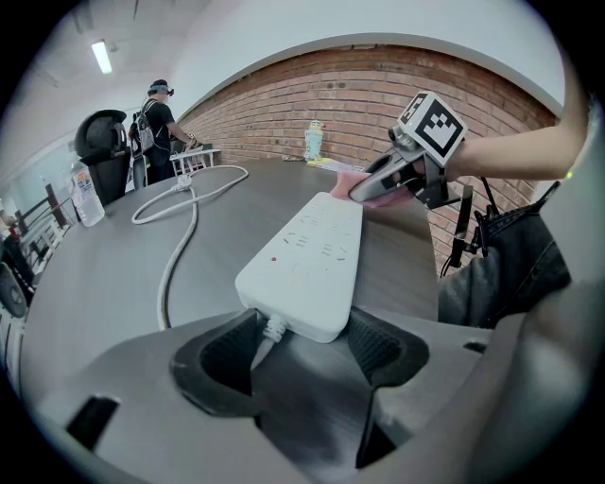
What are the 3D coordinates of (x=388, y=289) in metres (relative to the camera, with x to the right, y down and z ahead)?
(0.088, 0.052, 0.132)

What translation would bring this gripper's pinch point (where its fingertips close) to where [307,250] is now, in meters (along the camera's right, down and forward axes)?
(-0.004, -0.045, 0.003)

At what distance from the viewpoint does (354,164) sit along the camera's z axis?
0.711 meters

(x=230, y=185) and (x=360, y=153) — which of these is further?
(x=360, y=153)

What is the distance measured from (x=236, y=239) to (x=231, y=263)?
42 millimetres

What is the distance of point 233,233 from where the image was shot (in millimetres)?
184

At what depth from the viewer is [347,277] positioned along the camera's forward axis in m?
0.101

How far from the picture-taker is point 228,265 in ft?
0.465

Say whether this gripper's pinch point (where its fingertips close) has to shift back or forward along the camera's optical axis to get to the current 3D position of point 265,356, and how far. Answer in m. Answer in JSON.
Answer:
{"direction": "back", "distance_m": 0.030}

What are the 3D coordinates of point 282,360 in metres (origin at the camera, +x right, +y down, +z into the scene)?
(-0.014, 0.082, 0.080)

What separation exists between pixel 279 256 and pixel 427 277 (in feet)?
0.606

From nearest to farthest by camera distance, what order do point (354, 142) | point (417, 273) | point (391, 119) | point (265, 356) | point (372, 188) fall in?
point (265, 356), point (417, 273), point (372, 188), point (391, 119), point (354, 142)

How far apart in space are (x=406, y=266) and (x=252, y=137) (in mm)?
1434

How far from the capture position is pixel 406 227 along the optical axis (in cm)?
24.2

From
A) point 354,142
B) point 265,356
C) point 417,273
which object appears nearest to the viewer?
point 265,356

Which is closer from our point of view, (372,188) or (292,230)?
(292,230)

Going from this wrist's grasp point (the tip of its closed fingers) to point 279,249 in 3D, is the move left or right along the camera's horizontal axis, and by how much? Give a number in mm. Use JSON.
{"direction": "left", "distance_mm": 27}

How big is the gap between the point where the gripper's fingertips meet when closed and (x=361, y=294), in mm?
51

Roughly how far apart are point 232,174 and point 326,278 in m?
0.491

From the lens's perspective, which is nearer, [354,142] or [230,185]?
[230,185]

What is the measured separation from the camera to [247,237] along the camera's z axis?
0.593 ft

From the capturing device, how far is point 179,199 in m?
0.264

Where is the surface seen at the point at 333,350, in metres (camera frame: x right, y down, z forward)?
(0.022, 0.080, 0.088)

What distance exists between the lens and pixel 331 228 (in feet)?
0.436

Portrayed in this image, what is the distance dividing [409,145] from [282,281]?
22.1 centimetres

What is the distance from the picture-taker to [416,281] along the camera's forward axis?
14.1 centimetres

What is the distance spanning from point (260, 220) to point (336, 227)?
0.423ft
